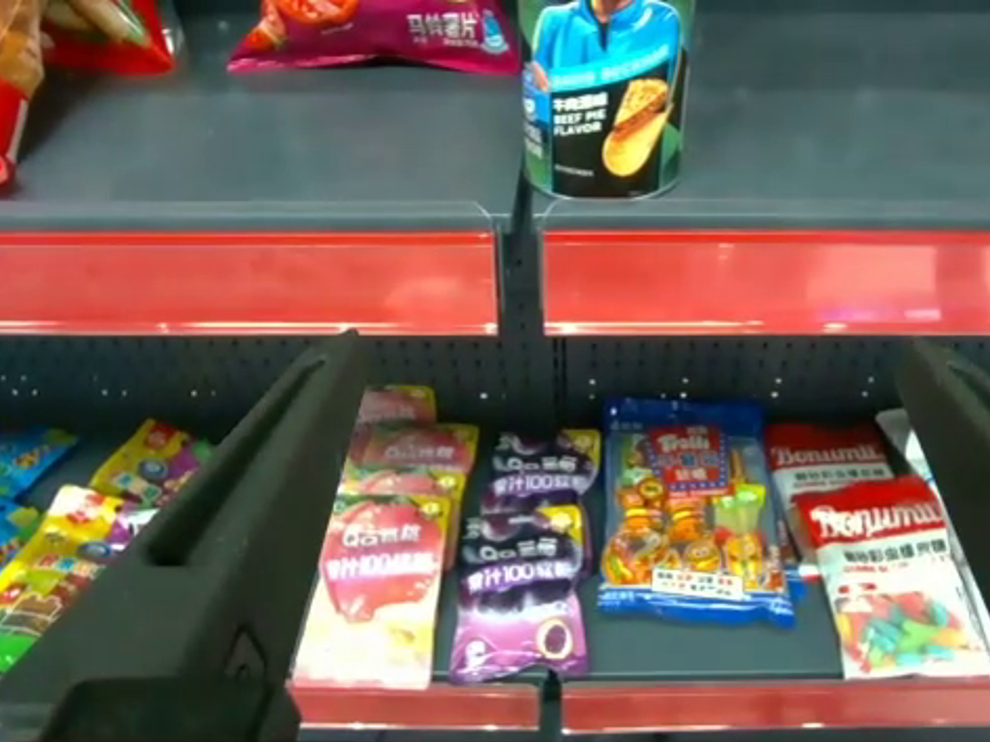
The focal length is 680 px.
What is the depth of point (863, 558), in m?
0.584
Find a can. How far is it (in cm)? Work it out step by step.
Pixel: (607, 45)
Edge pixels: (523, 99), (684, 99)
Size in the image = 684 − 523 = 161 px
Physical size ≈ 6.0 cm
Distance = focal length × physical size ÷ size in the image = 680 × 6.0 ÷ 161 = 25.3 cm
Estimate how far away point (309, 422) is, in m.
0.098
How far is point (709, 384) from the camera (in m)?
0.711
